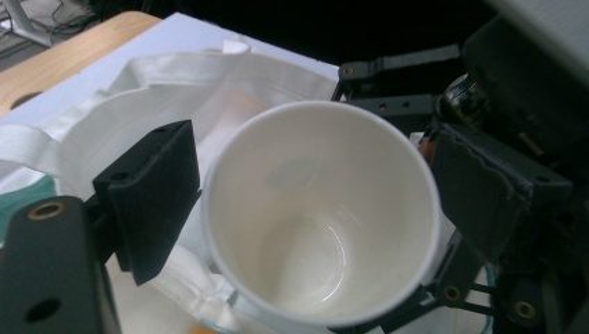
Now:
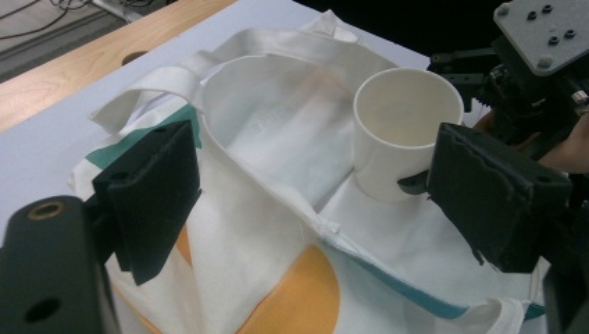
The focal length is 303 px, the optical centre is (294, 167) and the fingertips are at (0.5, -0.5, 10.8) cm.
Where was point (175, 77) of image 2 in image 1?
[10, 139]
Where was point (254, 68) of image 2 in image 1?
[140, 103]
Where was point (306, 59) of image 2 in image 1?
[193, 82]
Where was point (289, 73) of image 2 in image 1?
[187, 98]
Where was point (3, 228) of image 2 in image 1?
out of view
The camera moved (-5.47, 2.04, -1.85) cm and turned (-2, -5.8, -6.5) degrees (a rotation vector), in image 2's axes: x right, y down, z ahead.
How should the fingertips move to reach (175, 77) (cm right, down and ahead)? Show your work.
Same point in image 1: (10, 139)
Lens distortion: small
Without the rotation = (10, 139) rotated by (2, 5.8, 6.5) degrees = (66, 103)
Shift in x = 66 - 175 = -109 px
Pixels from centre = 66 - 294 = -228 px
Depth = (focal length · move right - pixels from centre · move ahead) / shift = (303 · (-5.47) - (-228) · (-1.85)) / (-109) = (-1657.41 - 421.8) / (-109) = -2079.21 / (-109) = 19.1 cm
Right of the camera = (x - centre x) · depth / focal length = (175 - 294) · 19.1 / 303 = -7.5 cm
Down from the camera = (y - centre y) · depth / focal length = (77 - 167) · 19.1 / 303 = -5.7 cm
Offset = (right, down, depth) - fingertips = (-7.5, -5.7, 19.1) - (0.5, -0.5, 10.8) = (-8.0, -5.2, 8.3) cm
Is that point where the fingertips would close? no
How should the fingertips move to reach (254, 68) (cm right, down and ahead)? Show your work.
Same point in image 1: (140, 103)
Lens distortion: small
Without the rotation = (140, 103) rotated by (2, 5.8, 6.5) degrees = (184, 80)
Shift in x = 184 - 254 = -70 px
Pixels from centre = 184 - 294 = -110 px
Depth = (focal length · move right - pixels from centre · move ahead) / shift = (303 · (-5.47) - (-110) · (-1.85)) / (-70) = (-1657.41 - 203.5) / (-70) = -1860.91 / (-70) = 26.6 cm
Right of the camera = (x - centre x) · depth / focal length = (254 - 294) · 26.6 / 303 = -3.5 cm
Down from the camera = (y - centre y) · depth / focal length = (68 - 167) · 26.6 / 303 = -8.7 cm
Offset = (right, down, depth) - fingertips = (-3.5, -8.7, 26.6) - (0.5, -0.5, 10.8) = (-4.0, -8.2, 15.8) cm
Is that point where the fingertips would close? no
